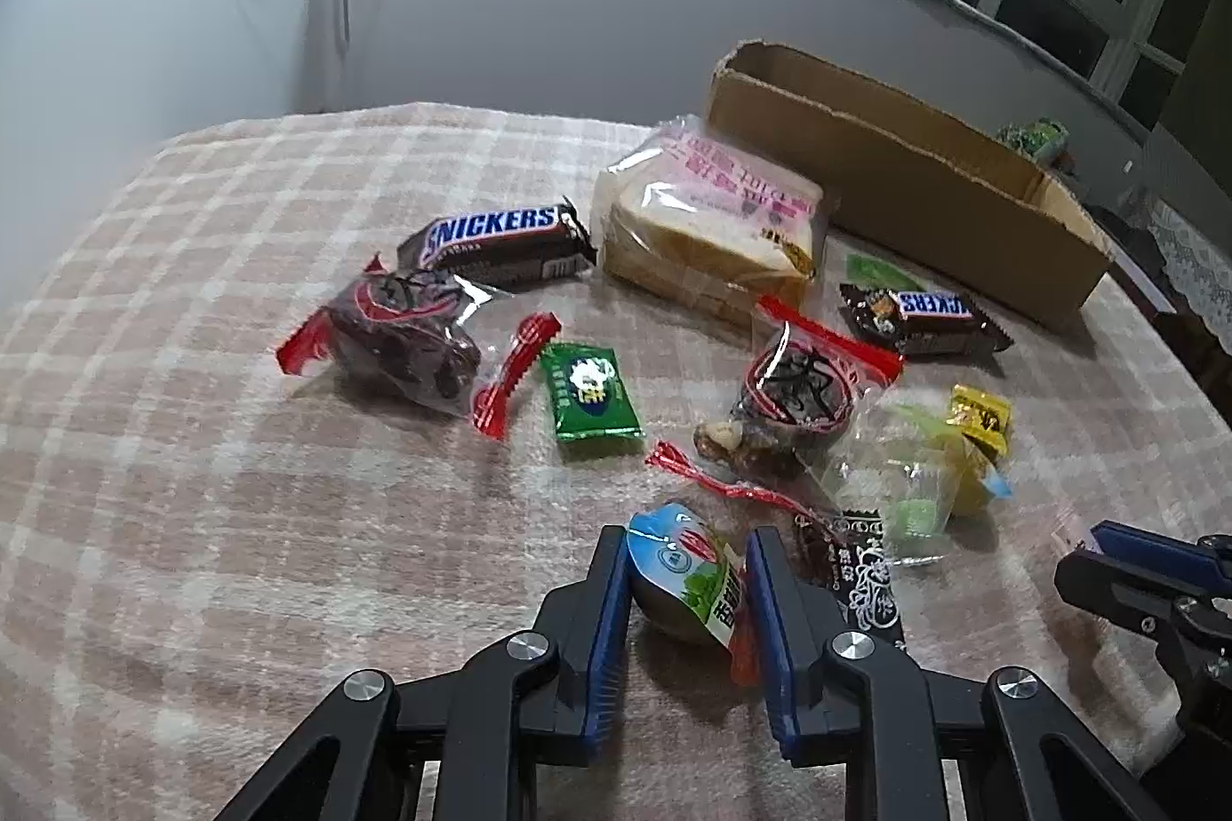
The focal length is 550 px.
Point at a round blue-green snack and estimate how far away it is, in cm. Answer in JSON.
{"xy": [688, 585], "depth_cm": 10.5}
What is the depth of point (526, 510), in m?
0.134
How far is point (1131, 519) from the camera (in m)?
0.187
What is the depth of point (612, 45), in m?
0.613
